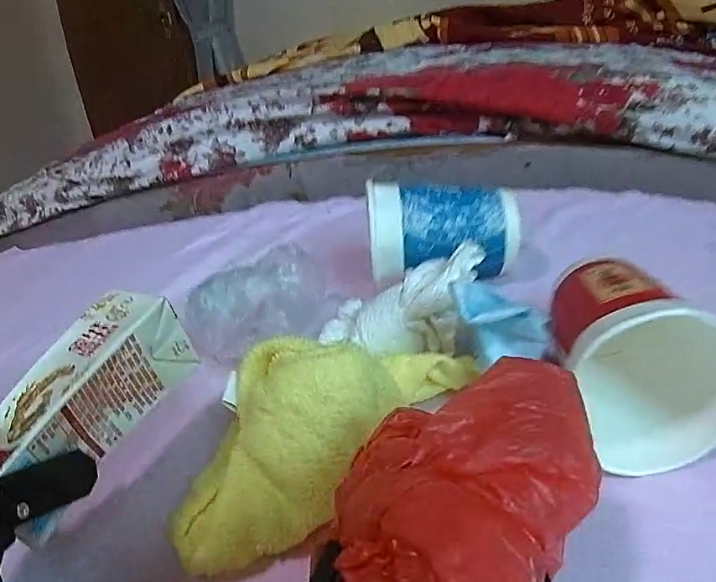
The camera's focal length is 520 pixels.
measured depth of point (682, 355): 14.6 cm.
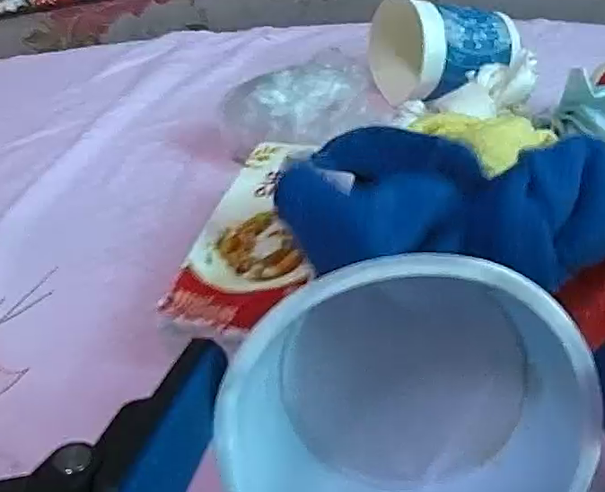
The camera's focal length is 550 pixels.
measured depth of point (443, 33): 30.0 cm.
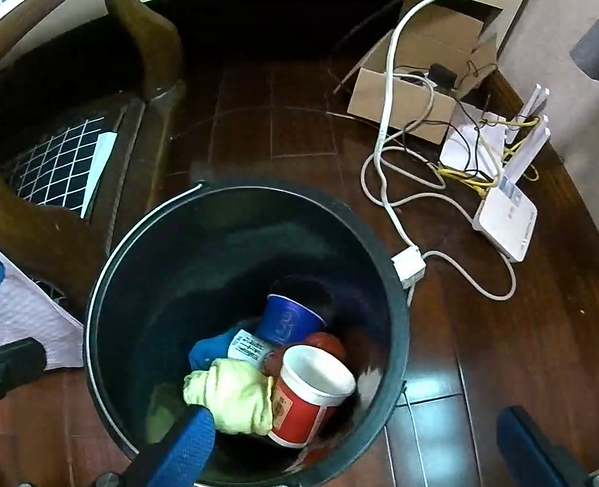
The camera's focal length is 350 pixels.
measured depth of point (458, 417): 39.9 cm.
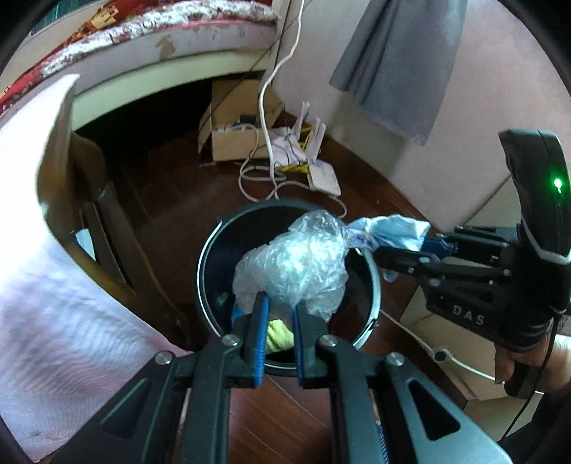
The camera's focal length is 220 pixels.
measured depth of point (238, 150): 66.9 cm.
